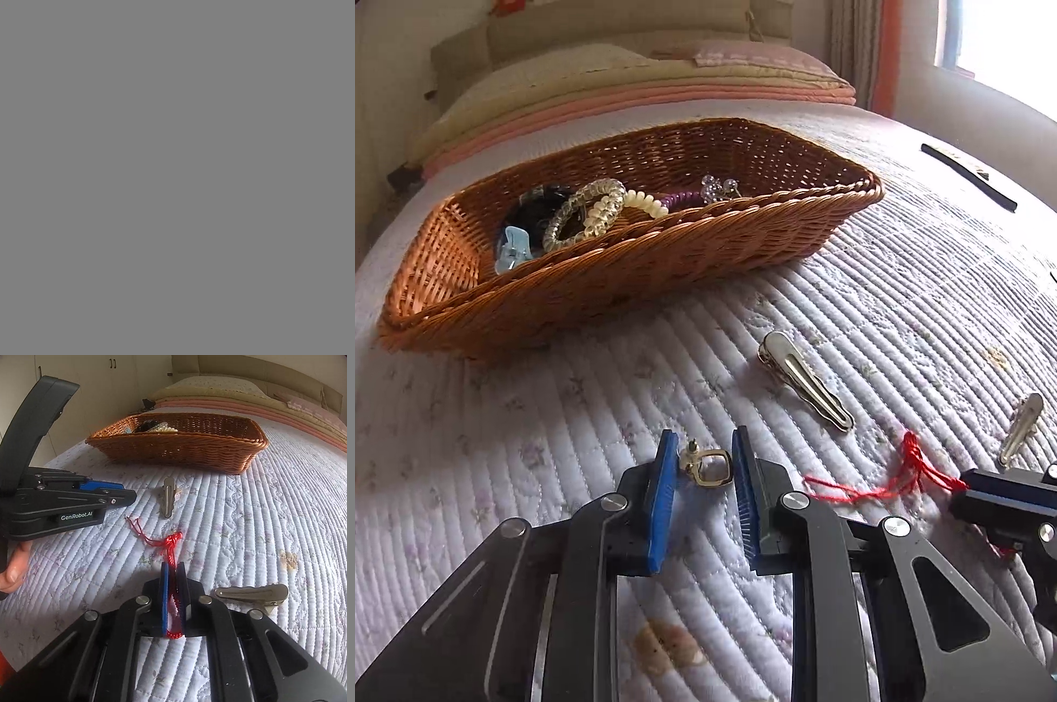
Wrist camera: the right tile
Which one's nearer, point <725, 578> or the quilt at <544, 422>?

It looks like point <725, 578> is nearer.

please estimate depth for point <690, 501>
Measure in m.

Roughly 0.114 metres.

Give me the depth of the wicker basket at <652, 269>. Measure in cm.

I'd say 14.8 centimetres.

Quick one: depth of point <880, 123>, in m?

Estimated at 0.794 metres.

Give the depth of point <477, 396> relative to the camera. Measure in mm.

I'd estimate 144 millimetres.

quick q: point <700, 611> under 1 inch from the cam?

no

